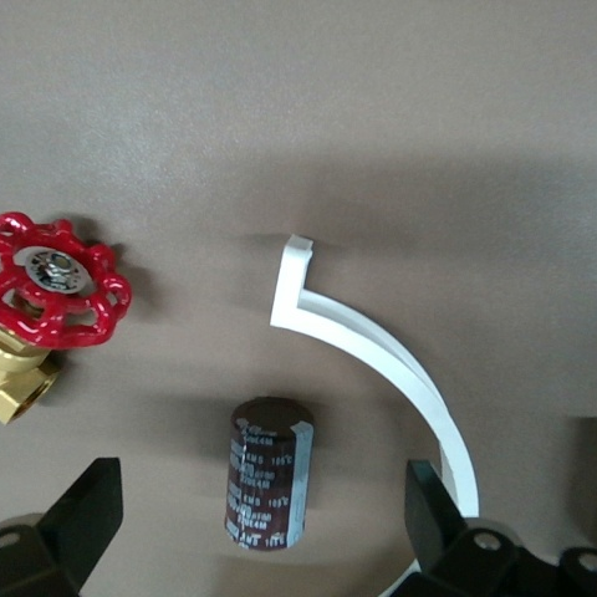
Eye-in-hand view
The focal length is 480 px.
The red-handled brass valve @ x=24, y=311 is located 0.094 meters from the end effector's fingertips.
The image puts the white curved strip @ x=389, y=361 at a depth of 0.152 meters.
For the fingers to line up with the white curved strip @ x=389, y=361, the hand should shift 0.041 meters to the right.
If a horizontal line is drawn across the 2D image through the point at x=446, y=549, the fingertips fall above it.
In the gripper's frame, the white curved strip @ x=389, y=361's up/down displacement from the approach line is 0.045 meters up.
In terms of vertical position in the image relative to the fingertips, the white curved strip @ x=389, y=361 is further up.
